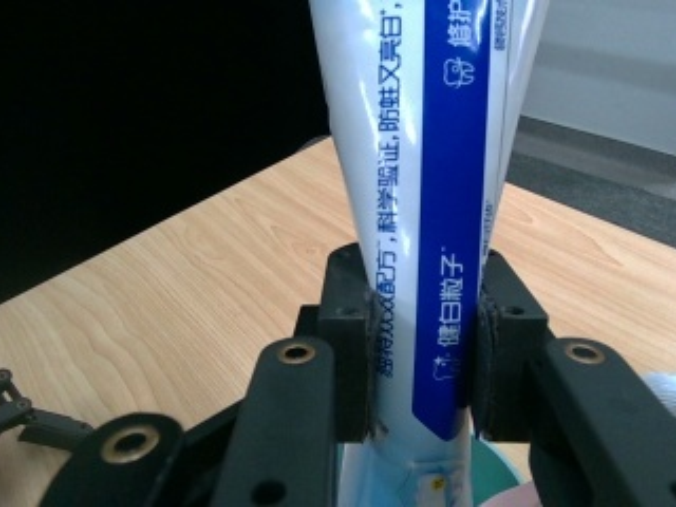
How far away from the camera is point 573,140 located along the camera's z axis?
1525 mm

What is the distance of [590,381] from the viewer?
6.1cm

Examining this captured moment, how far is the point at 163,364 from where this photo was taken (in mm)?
354

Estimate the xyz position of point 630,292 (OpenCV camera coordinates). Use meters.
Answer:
(0.222, 0.030, 0.332)

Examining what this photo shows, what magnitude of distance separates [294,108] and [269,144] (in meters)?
0.085

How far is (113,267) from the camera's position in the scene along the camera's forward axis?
45.6cm

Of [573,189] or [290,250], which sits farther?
[573,189]

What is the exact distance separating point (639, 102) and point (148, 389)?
152.7 centimetres

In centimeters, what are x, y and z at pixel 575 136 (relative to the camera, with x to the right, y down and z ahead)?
(81.6, -40.3, 151.6)

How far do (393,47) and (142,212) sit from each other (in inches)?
30.14

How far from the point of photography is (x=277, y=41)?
0.799 meters

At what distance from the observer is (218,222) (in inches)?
19.01

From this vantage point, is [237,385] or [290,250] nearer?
[237,385]

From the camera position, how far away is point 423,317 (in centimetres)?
7.9

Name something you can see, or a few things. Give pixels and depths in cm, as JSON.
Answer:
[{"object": "toothpaste tube", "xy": [432, 212], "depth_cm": 7.5}]

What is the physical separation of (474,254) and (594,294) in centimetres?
31.2

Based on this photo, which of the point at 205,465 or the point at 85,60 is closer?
the point at 205,465

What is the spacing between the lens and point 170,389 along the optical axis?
33.5 cm
